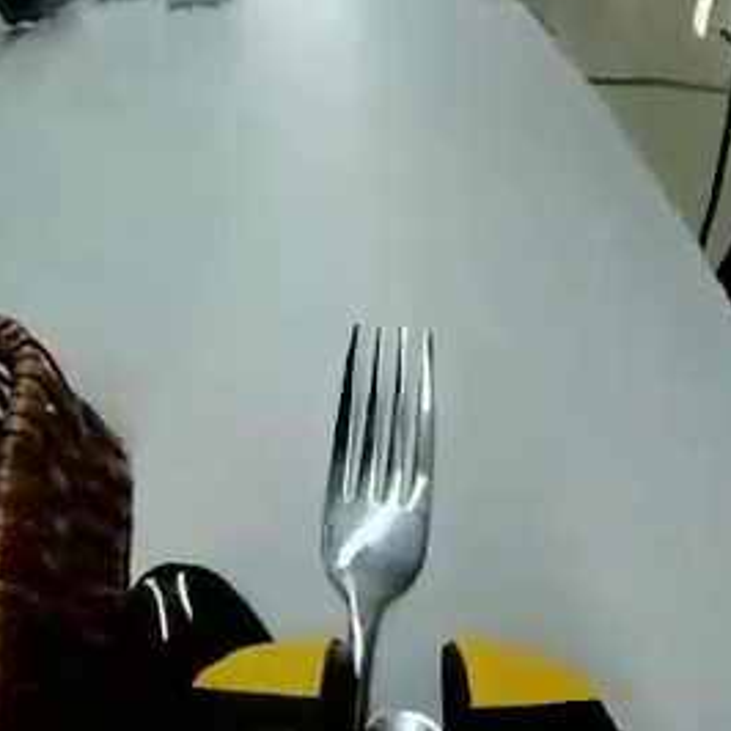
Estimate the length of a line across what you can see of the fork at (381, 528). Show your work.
True size ≈ 2.5 cm
Endpoints: (325, 524), (427, 532)
Size in pixels = √((427 - 325)² + (532 - 524)²) = 102 px
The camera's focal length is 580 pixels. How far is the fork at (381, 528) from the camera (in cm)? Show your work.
Depth = focal length × true size / size in pixels = 580 × 2.5 / 102 = 14.2 cm
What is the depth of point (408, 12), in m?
0.33
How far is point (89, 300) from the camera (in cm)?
18.8
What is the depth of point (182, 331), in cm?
17.9
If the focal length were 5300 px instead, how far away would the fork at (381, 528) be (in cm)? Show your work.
Depth = focal length × true size / size in pixels = 5300 × 2.5 / 102 = 129.9 cm
